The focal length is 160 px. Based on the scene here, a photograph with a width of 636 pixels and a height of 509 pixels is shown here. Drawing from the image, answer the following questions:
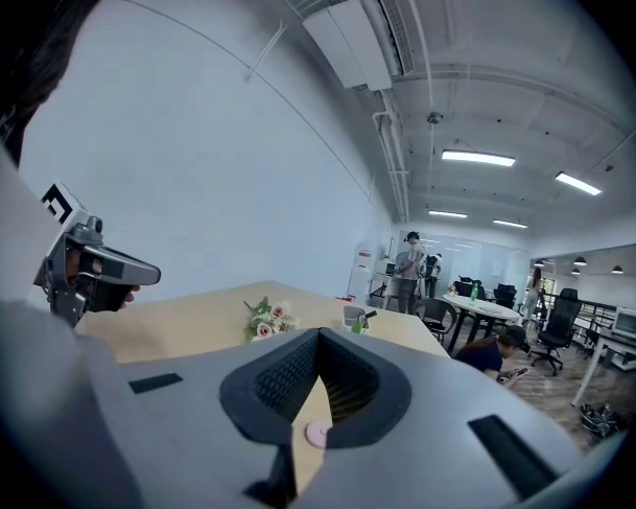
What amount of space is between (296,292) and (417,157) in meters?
4.118

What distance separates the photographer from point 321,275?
1.840m

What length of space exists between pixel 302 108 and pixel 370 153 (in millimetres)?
2078

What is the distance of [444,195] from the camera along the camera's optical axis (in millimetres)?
3989

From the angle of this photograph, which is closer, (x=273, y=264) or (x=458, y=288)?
(x=273, y=264)

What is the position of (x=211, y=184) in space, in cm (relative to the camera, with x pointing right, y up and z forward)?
(-57.2, 37.2, 70.8)

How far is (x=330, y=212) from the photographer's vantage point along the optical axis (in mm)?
1804

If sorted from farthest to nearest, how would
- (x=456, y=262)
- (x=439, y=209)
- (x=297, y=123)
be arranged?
(x=439, y=209) > (x=456, y=262) > (x=297, y=123)

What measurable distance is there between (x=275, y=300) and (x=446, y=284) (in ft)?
16.420

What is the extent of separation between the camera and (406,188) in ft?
11.248

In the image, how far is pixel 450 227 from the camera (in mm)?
4022

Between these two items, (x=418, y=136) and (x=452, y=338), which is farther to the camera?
(x=418, y=136)

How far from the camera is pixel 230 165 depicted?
2.527 feet

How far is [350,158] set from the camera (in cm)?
203.3

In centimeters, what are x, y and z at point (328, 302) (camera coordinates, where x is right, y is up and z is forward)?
(5.8, -27.1, 86.5)

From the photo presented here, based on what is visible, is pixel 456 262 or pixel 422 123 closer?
pixel 422 123

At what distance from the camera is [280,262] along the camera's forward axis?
1249 mm

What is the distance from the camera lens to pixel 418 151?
2.807 metres

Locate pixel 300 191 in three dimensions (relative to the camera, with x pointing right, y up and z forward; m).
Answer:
(-0.156, 0.548, 1.313)

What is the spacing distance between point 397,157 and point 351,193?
1.219 m

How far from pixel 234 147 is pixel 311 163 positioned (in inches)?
31.21

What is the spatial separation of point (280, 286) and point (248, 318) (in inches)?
19.12

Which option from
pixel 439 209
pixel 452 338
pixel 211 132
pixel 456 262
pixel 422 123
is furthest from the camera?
pixel 439 209
